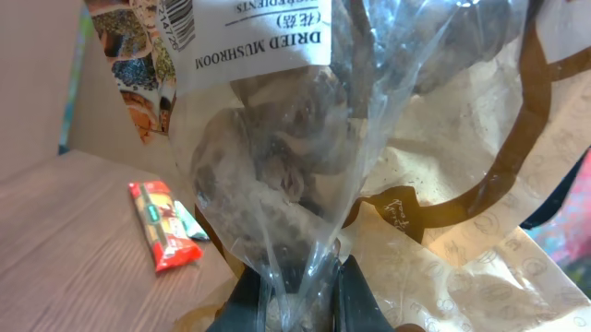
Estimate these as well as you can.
What's the distance to the surface at (57,201) from the camera position (centimeters)?
Answer: About 62.5cm.
am i right that the surface at (96,197) is further from camera than the surface at (186,285)
True or false?
Answer: True.
The surface at (136,140) nearer to the lens than the surface at (106,210)? True or false?
Answer: False.
Between the surface at (106,210) and the surface at (186,285), how far is it (centimeters)?
Answer: About 27.0cm.
At what distance from the camera does the surface at (188,283) appear (centimeters)?
Answer: About 56.0cm.
How far would I have to move to get from the surface at (96,197) to the surface at (175,231) in a straight line (centimeters)?
Answer: About 23.2cm.
